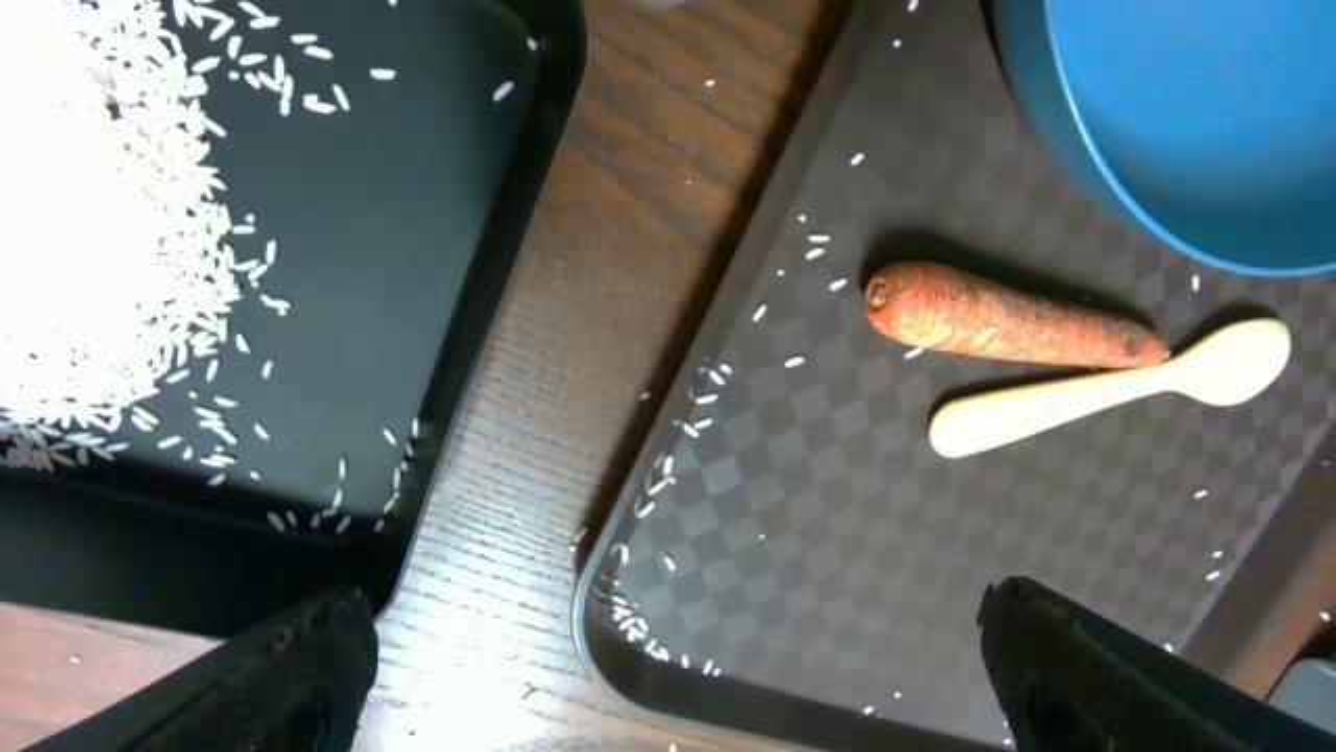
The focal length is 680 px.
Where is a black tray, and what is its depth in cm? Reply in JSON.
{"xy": [842, 535], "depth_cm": 25.1}
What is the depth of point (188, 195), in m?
0.176
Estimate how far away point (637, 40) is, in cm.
19.2
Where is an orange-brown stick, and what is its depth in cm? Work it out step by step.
Location: (940, 310)
Edge pixels: (1010, 361), (1022, 293)
Apparent size = sqrt((1022 - 1010)^2 + (361 - 293)^2) = 69 px
True size ≈ 2.2 cm
Depth = focal length * true size / apparent size = 680 * 2.2 / 69 = 21.7 cm
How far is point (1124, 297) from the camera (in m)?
0.249
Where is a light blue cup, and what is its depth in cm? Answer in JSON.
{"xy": [1176, 90], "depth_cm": 22.8}
